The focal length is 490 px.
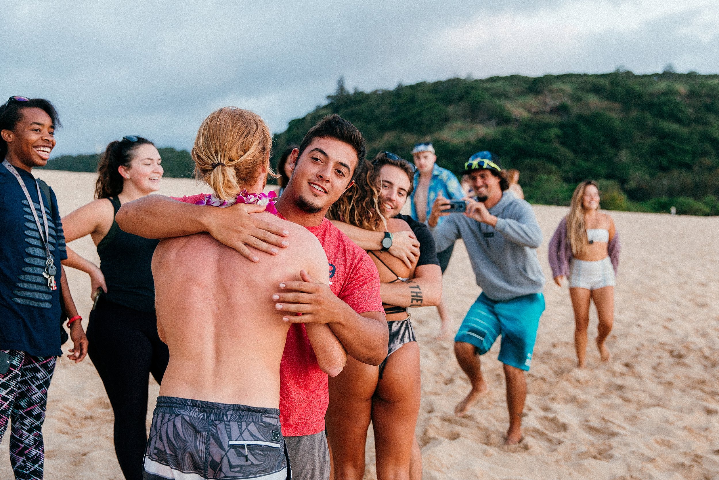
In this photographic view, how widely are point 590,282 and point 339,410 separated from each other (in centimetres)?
431

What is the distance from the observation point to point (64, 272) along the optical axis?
8.62ft

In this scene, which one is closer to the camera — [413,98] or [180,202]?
[180,202]

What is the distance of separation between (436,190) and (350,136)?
3.61 m

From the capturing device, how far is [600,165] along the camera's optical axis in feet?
135

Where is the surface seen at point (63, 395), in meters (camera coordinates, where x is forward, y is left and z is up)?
(4.52, 2.70, -1.42)

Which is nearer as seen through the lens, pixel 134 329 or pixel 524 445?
pixel 134 329

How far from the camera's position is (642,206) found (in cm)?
3053

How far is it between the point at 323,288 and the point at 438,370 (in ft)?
14.1

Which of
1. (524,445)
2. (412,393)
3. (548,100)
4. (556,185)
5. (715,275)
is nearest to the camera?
(412,393)

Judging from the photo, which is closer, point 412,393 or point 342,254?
point 342,254

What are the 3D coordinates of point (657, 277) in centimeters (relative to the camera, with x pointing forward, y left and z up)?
(1023, -617, -78)

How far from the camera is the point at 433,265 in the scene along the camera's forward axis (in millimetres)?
2689

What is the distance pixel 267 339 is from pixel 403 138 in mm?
50826

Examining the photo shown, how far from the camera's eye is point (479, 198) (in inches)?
166

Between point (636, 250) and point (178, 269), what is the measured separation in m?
15.0

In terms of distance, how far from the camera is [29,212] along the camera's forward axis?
94.1 inches

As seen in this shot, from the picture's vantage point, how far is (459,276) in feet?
34.5

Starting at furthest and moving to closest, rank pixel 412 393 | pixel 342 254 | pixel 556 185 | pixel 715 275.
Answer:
1. pixel 556 185
2. pixel 715 275
3. pixel 412 393
4. pixel 342 254

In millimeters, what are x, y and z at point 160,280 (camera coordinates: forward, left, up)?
(1482, 598, -122)

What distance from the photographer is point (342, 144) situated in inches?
79.3

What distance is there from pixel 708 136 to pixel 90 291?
4926cm

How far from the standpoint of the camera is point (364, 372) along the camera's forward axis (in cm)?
221
